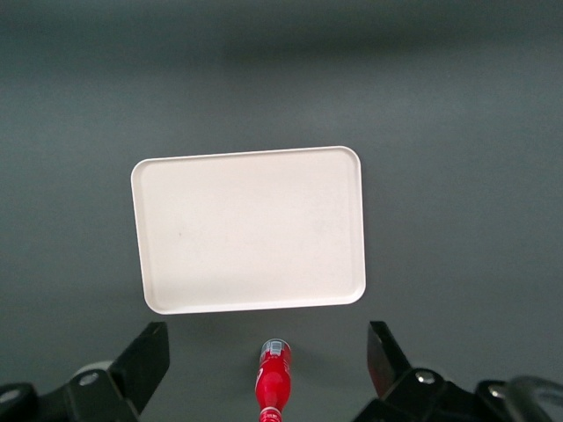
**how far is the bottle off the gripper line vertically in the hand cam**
down by 238 mm

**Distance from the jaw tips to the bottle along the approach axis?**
roughly 294 mm

